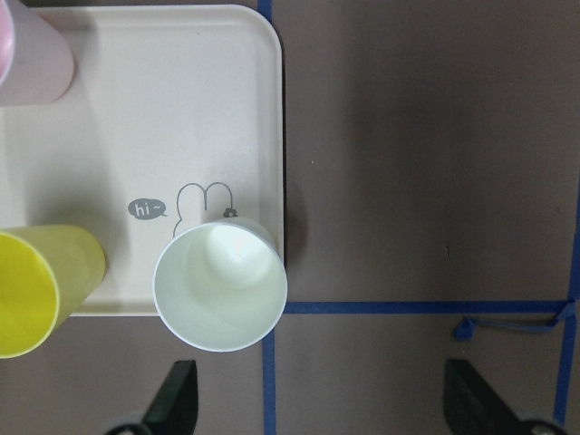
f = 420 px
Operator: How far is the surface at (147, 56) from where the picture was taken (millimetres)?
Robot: 299 millimetres
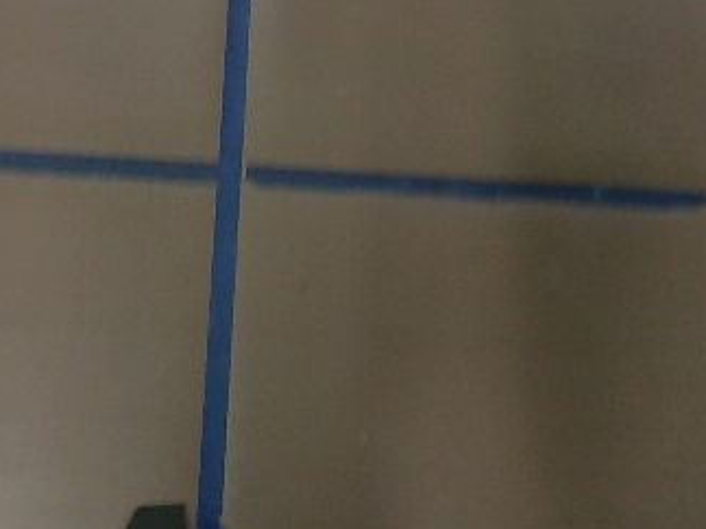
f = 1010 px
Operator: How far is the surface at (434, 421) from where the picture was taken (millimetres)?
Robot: 452 millimetres
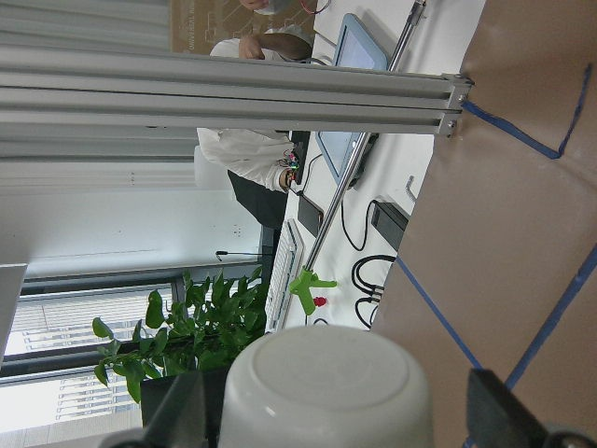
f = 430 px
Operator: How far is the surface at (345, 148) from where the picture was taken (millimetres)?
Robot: 893 millimetres
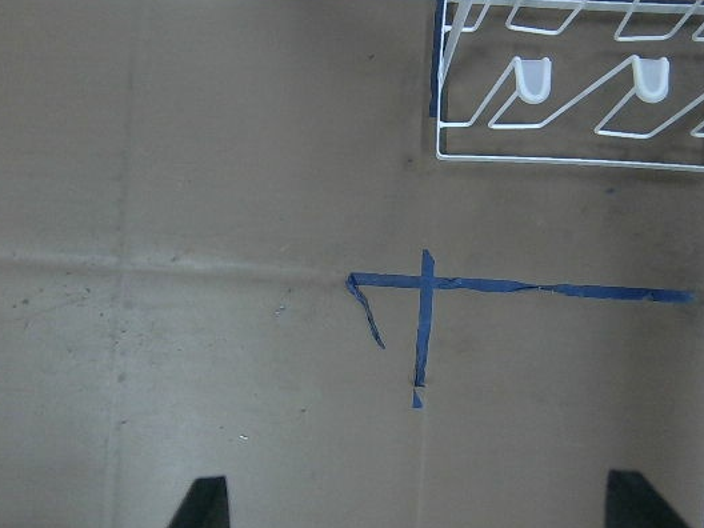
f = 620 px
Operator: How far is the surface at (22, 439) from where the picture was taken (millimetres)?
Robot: 513 millimetres
